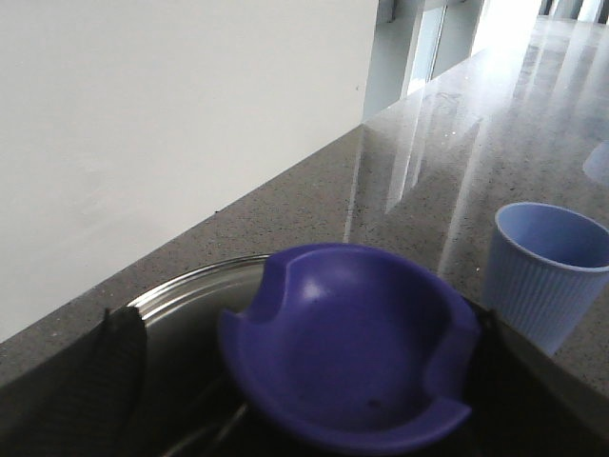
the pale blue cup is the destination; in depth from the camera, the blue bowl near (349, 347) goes farther
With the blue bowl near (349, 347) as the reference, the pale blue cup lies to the right in the picture.
